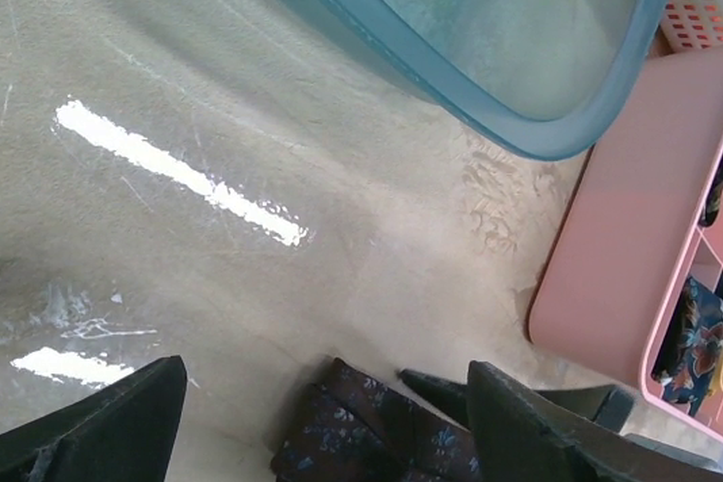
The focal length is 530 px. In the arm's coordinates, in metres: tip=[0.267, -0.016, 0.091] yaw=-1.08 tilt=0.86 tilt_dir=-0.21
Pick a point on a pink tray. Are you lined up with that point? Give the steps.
Pink tray: at (631, 241)
Spot straight below the gripper: (206, 303)
Error right in the image ≈ 0.246 m
Error up in the image ≈ 0.010 m
Image right, in the arm's axes = (cos(yaw), sin(yaw)) = (cos(-1.08), sin(-1.08)) = (0.471, -0.882)
Image up, in the arm's axes = (-sin(yaw), cos(yaw)) = (0.882, 0.471)
Move = error right × image right + error up × image up = 0.246 × (0.471, -0.882) + 0.010 × (0.882, 0.471) = (0.125, -0.212) m
Goal = tip + move = (0.267, -0.016) + (0.125, -0.212) = (0.392, -0.228) m
Distance to move = √(0.125² + (-0.212)²) = 0.246 m
Lined up (within 0.02 m)? 0.246 ≥ 0.02, so no
